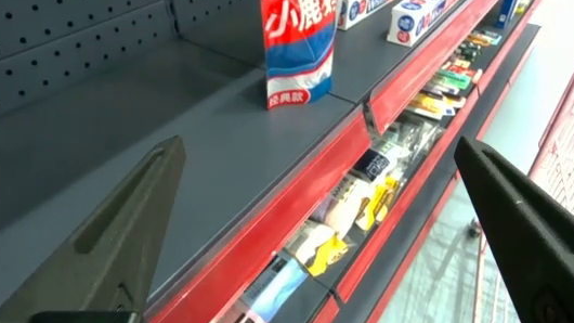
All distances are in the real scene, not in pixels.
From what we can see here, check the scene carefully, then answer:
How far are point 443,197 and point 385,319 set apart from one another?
491 millimetres

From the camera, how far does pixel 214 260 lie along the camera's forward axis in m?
0.257

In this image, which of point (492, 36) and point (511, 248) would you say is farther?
point (492, 36)

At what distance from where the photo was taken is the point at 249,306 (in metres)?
0.620

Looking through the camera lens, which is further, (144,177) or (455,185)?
(455,185)

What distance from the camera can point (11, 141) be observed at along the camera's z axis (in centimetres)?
38.2

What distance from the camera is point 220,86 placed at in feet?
1.380

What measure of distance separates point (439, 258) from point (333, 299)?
2.499 ft

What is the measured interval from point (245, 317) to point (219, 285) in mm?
392

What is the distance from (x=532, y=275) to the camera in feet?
0.285

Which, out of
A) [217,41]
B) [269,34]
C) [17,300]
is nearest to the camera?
[17,300]

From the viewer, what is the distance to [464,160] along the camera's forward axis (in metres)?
0.123

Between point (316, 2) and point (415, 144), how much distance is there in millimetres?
655

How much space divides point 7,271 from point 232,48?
1.151ft

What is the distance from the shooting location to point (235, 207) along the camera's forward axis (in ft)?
0.918

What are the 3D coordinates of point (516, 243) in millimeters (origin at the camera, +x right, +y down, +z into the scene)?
(60, 22, 93)

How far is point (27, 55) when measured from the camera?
0.412 metres

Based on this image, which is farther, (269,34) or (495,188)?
(269,34)

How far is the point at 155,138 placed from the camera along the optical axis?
1.175 ft

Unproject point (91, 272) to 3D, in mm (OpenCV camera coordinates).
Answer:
(-41, 23, 75)

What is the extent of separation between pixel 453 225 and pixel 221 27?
120.2 cm

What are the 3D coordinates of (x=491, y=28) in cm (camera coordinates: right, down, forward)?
(81.2, -52.8, 140.6)

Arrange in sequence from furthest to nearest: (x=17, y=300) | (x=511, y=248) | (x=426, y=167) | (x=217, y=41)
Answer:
1. (x=426, y=167)
2. (x=217, y=41)
3. (x=511, y=248)
4. (x=17, y=300)
